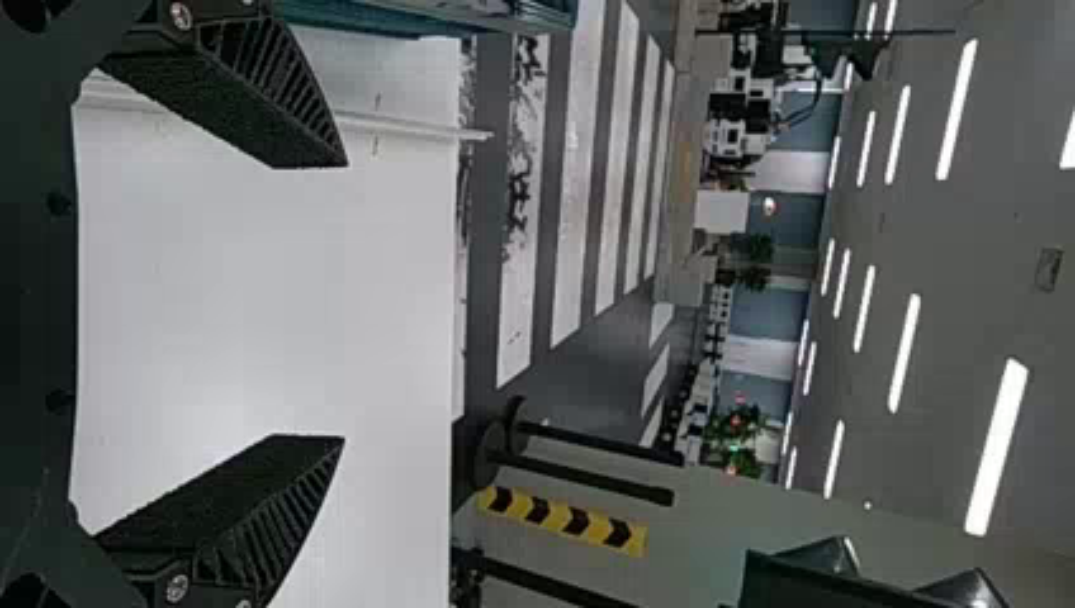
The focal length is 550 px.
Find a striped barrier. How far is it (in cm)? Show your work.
Position in the image: (579, 525)
Edge pixels: (479, 495), (644, 543)
Size in pixels = sqrt((644 - 479)**2 + (543 - 495)**2) = 172 px
True size ~ 79.4 cm
Distance from the camera = focal length * true size / size in pixels = 550 * 79.4 / 172 = 253.9 cm
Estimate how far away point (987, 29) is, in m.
4.733
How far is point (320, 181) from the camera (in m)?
0.424
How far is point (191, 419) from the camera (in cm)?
34.9
